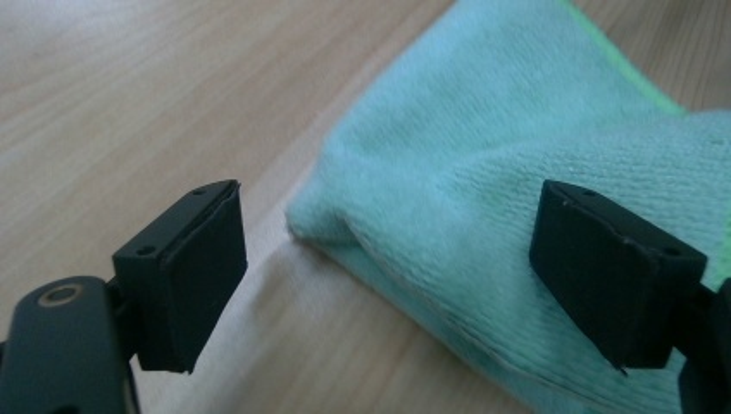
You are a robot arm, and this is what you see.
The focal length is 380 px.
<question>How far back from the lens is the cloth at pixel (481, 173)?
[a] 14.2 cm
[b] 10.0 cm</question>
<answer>[b] 10.0 cm</answer>
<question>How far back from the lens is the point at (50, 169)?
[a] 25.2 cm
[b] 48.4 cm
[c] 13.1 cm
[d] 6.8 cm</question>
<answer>[c] 13.1 cm</answer>
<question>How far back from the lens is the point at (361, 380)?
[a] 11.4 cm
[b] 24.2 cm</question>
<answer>[a] 11.4 cm</answer>
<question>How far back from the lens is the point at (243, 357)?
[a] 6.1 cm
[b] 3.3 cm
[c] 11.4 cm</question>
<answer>[c] 11.4 cm</answer>
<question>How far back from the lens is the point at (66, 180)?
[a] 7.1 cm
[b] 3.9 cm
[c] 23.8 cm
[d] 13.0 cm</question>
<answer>[d] 13.0 cm</answer>
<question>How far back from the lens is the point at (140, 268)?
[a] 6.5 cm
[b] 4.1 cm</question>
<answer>[a] 6.5 cm</answer>
